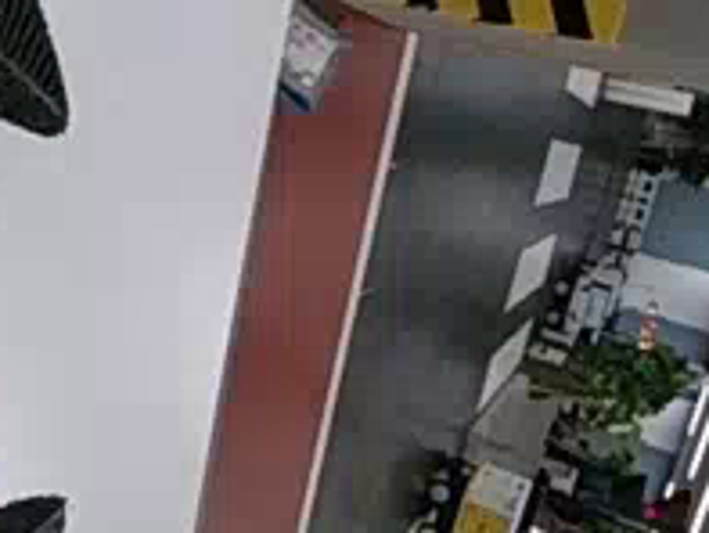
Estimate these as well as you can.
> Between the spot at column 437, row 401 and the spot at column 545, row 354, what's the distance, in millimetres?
They're about 4309 mm apart.
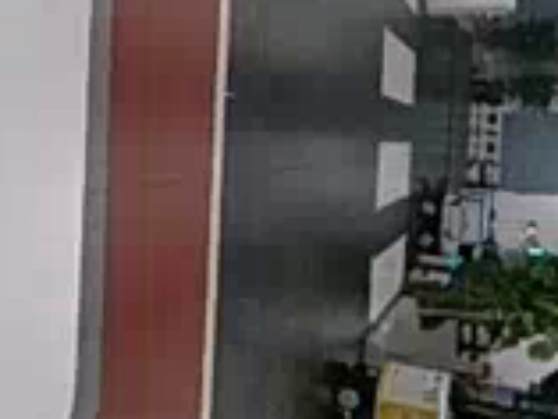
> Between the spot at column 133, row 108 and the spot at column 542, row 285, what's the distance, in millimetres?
They're about 7644 mm apart.
